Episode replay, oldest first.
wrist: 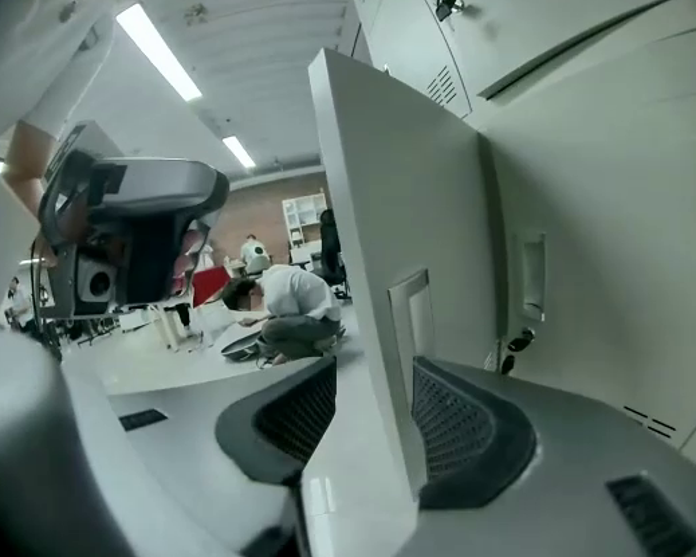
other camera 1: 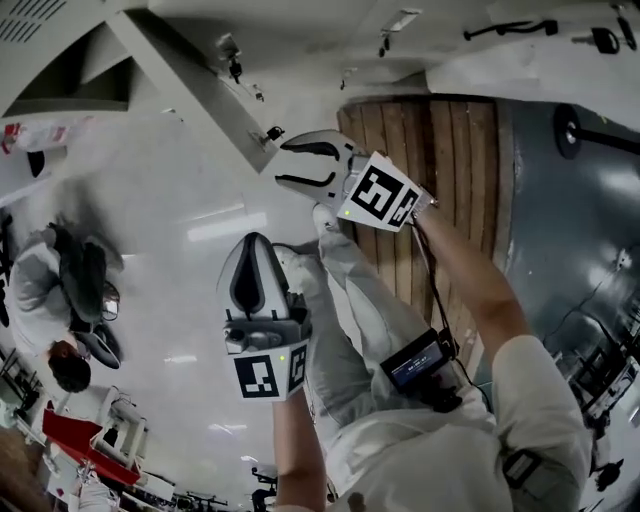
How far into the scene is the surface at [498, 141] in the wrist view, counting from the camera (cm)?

17.6

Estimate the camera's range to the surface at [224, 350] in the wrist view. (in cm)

168.4

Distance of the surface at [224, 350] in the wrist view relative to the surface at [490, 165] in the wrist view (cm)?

213.4

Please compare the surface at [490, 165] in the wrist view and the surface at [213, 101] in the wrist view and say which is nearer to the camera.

surface at [490, 165] in the wrist view

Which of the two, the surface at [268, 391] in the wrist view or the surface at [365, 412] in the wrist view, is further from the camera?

surface at [365, 412] in the wrist view

